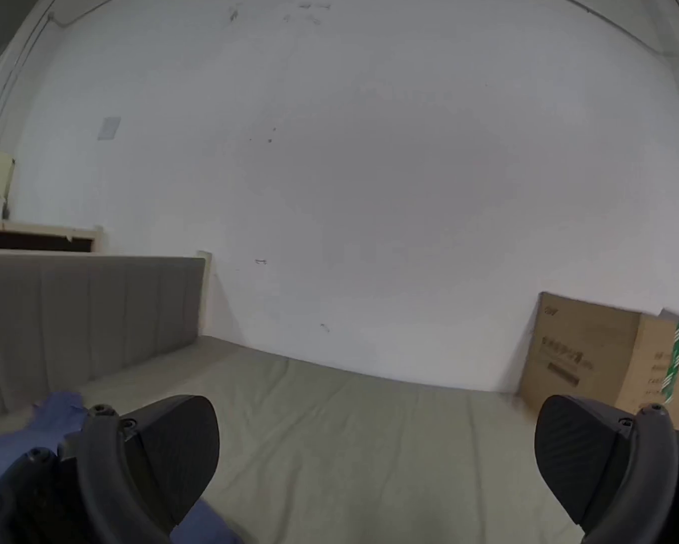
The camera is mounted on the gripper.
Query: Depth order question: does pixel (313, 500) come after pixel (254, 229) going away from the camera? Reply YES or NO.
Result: NO
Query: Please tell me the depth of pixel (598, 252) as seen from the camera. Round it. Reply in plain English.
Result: Around 102 centimetres.
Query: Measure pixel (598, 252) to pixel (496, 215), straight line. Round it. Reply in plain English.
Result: ~63 centimetres
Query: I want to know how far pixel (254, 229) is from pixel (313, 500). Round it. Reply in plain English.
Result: It comes to 107 centimetres.
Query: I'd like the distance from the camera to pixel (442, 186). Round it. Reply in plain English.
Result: 113 centimetres, roughly.
